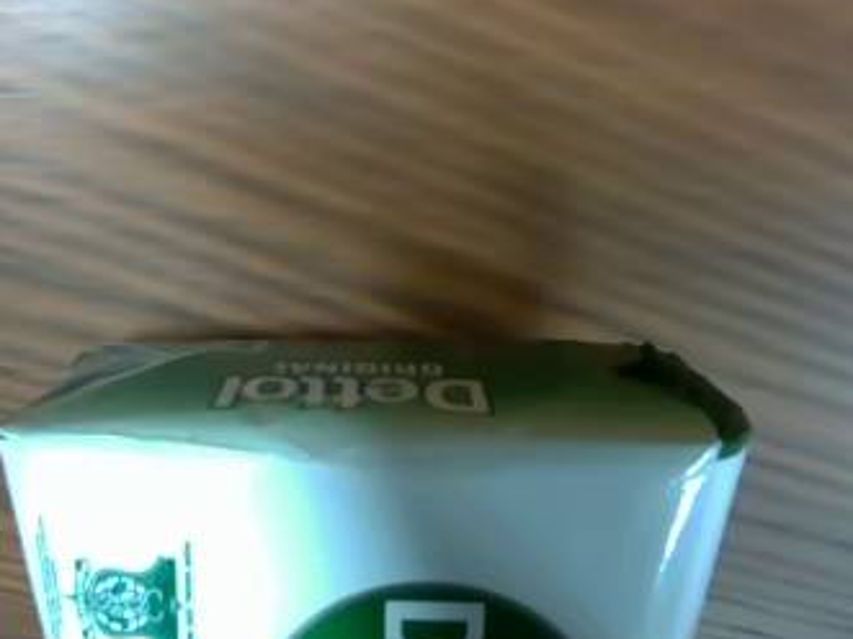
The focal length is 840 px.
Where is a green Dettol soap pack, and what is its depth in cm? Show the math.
Location: (374, 539)
Edges: (37, 601), (702, 601)
Span in pixels = 702 - 37 = 665 px
Real span ≈ 5.1 cm
Depth = focal length * real span / span in pixels = 840 * 5.1 / 665 = 6.4 cm
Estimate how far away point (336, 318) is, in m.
0.09
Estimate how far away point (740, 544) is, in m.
0.10
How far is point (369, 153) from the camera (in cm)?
8.7
